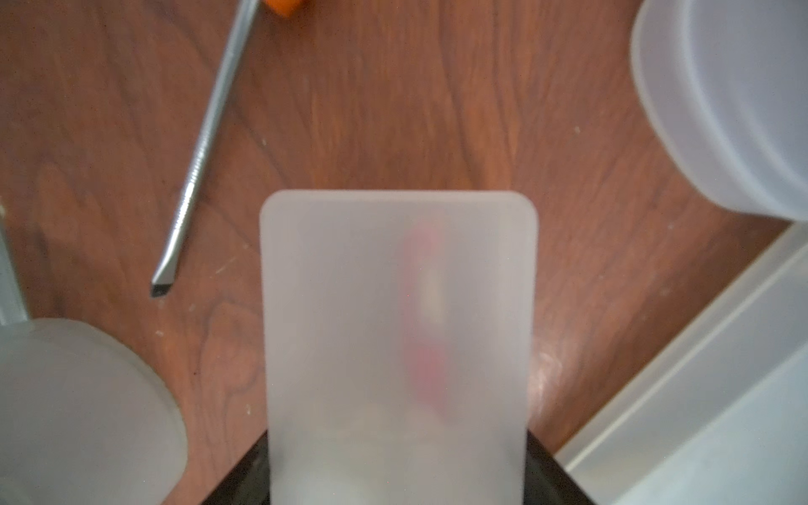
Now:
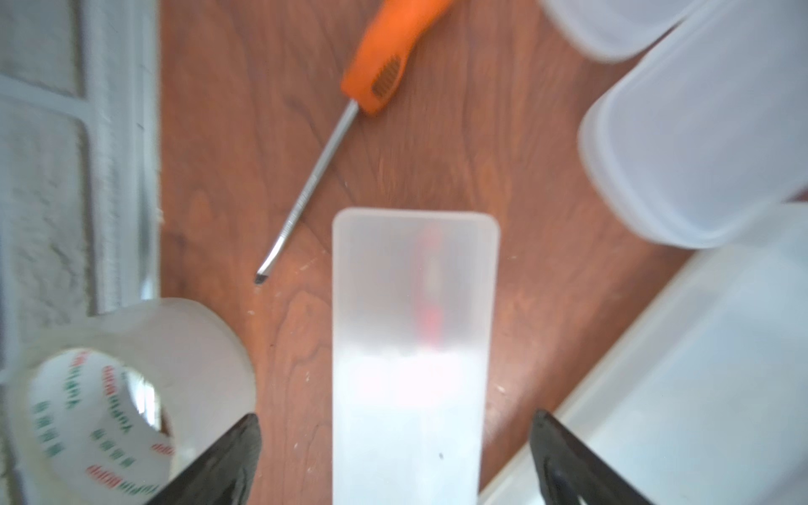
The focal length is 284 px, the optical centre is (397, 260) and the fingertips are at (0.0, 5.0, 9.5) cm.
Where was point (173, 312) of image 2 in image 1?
[48, 346]
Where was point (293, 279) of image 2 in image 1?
[209, 287]
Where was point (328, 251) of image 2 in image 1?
[253, 247]
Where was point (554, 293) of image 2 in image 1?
[578, 290]
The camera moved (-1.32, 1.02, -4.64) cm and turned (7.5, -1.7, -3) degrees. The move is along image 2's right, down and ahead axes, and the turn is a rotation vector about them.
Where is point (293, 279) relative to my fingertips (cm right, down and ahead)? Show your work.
In image 1: (209, 287)
Lens distortion: small
Corrected for the turn = (209, 287) rotated by (-7.5, 1.7, 3) degrees = (215, 315)
Parallax in x = 215 - 293 = -78 px
Pixels from centre = 215 - 397 = -182 px
Depth = (focal length × move right - pixels from centre × move ahead) / parallax = (284 × (-1.32) - (-182) × (-4.64)) / (-78) = (-374.88 - 844.48) / (-78) = -1219.36 / (-78) = 15.6 cm
Right of the camera = (x - centre x) × depth / focal length = (293 - 397) × 15.6 / 284 = -5.7 cm
Down from the camera = (y - centre y) × depth / focal length = (279 - 260) × 15.6 / 284 = 1.0 cm
Offset = (right, down, depth) - fingertips = (-5.7, 1.0, 15.6) - (0.0, 5.0, 9.5) = (-5.7, -4.0, 6.1) cm
Is that point where the fingertips would close? no
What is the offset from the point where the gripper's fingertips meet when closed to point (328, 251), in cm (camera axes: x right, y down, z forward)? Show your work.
In image 1: (253, 247)
Lens distortion: small
Corrected for the turn = (253, 247) rotated by (-7.5, 1.7, 3) degrees = (263, 277)
Parallax in x = 263 - 328 = -65 px
Pixels from centre = 263 - 397 = -134 px
Depth = (focal length × move right - pixels from centre × move ahead) / parallax = (284 × (-1.32) - (-134) × (-4.64)) / (-65) = (-374.88 - 621.76) / (-65) = -996.64 / (-65) = 15.3 cm
Right of the camera = (x - centre x) × depth / focal length = (328 - 397) × 15.3 / 284 = -3.7 cm
Down from the camera = (y - centre y) × depth / focal length = (251 - 260) × 15.3 / 284 = -0.5 cm
Offset = (right, down, depth) - fingertips = (-3.7, -0.5, 15.3) - (0.0, 5.0, 9.5) = (-3.7, -5.5, 5.8) cm
Is that point where the fingertips would close? no
